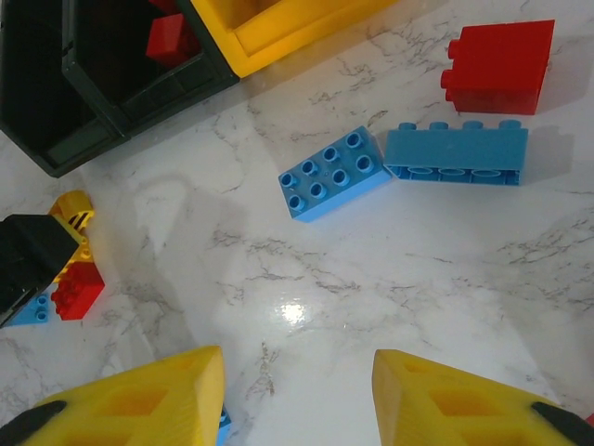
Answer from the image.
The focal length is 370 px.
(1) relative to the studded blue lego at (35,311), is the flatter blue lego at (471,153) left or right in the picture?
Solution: right
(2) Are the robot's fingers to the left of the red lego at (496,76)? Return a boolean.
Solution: true
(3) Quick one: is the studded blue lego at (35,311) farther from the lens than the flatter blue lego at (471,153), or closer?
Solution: farther
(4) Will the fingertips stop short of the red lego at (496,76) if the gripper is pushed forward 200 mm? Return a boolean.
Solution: false
